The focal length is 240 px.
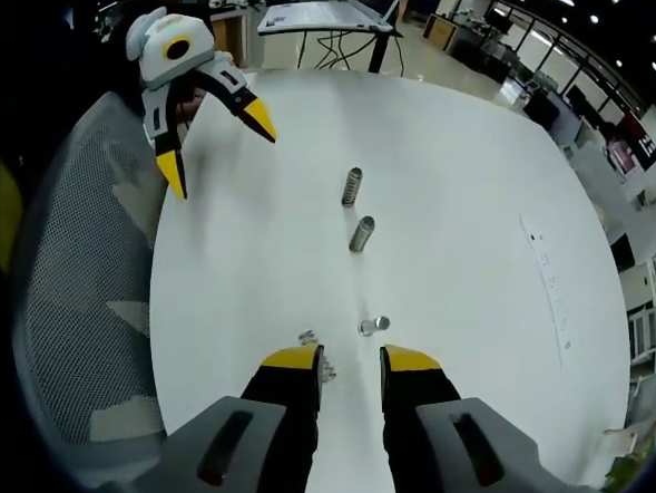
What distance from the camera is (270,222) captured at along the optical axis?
0.880 ft

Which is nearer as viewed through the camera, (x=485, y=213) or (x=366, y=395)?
(x=366, y=395)

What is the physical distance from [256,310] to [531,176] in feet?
2.048

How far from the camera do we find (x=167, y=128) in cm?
16.6

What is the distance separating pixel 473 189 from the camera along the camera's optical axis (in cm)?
33.2

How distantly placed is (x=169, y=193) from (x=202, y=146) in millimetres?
95

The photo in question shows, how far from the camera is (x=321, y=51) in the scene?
190.3 centimetres

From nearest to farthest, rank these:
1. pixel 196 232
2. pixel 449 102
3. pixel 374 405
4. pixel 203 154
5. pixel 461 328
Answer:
pixel 374 405 < pixel 461 328 < pixel 196 232 < pixel 203 154 < pixel 449 102

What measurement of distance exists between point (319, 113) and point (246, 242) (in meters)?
0.264

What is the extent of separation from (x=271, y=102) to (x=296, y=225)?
0.275 m

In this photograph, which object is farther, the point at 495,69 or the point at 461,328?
the point at 495,69

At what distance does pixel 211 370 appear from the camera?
0.193 meters

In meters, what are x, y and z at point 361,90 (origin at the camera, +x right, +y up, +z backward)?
(0.065, 0.330, -0.420)

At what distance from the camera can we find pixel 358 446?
172mm

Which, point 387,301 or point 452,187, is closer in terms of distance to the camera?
point 387,301

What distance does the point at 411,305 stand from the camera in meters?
0.242

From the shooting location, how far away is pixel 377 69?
564mm

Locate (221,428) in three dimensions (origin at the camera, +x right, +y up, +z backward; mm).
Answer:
(-30, -49, -45)

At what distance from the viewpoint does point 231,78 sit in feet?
0.602

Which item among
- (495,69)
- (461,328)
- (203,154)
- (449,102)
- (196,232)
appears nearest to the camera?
(461,328)

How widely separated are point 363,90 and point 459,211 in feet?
1.069

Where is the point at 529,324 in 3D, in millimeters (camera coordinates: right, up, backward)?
(294, -117, -239)

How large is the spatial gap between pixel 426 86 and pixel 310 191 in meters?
0.487
